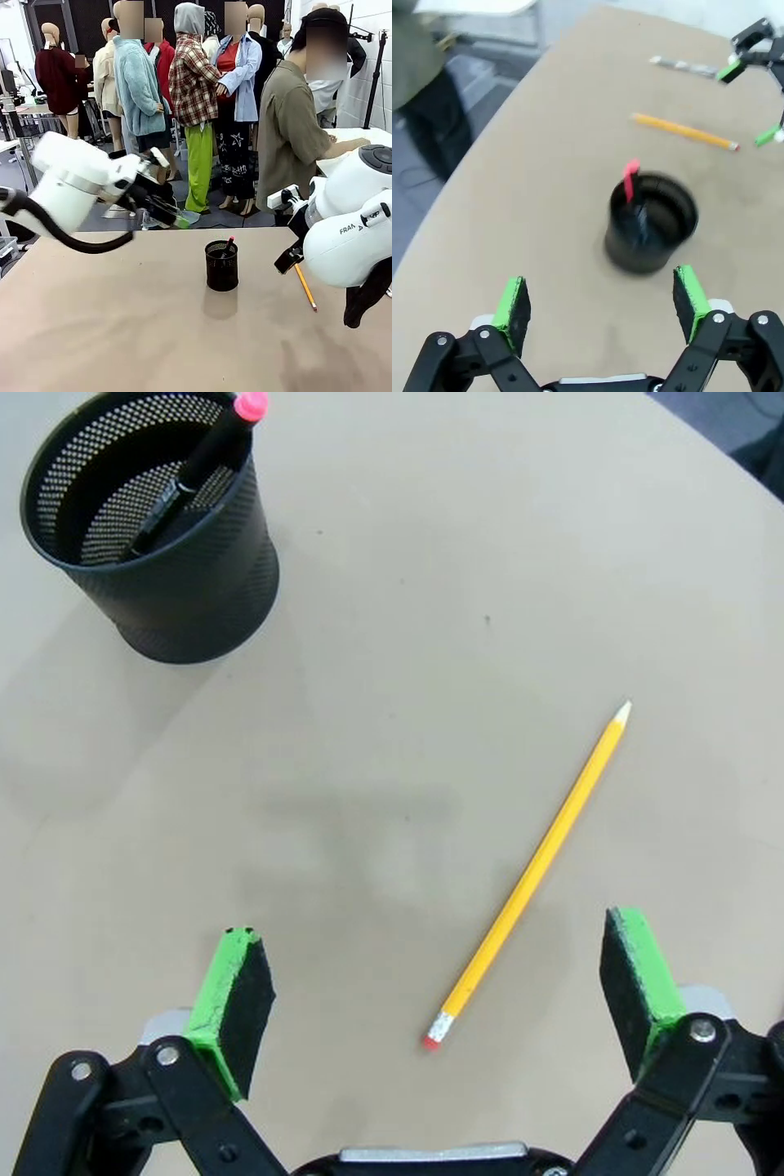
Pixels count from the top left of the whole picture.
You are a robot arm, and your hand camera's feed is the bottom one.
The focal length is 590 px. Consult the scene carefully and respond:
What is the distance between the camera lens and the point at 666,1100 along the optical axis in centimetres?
7.0

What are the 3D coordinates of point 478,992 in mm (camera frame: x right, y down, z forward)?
(36, 90, 243)

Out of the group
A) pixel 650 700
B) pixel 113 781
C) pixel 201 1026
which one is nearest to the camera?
pixel 201 1026

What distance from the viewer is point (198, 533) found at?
0.156m

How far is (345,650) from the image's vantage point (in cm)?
25.4

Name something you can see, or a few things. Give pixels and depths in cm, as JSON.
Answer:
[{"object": "tan table", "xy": [394, 719], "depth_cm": 25.2}, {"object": "pen holder", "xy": [171, 578], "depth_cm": 17.0}, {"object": "orange pencil", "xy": [539, 866], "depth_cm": 24.6}]

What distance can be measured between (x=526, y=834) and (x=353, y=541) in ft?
0.509

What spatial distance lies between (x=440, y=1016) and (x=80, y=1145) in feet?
0.601

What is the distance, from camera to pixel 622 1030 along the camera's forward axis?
4.20 inches

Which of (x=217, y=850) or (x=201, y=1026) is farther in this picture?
(x=217, y=850)

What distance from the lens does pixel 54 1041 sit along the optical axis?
22.3 cm

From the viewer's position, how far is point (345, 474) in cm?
26.3

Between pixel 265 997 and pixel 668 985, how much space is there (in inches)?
3.45

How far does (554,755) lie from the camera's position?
0.256 m

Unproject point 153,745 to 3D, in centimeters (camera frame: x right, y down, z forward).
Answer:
(-10.4, -1.7, 24.2)

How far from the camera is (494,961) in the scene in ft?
0.802

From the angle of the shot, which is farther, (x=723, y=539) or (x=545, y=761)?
(x=723, y=539)
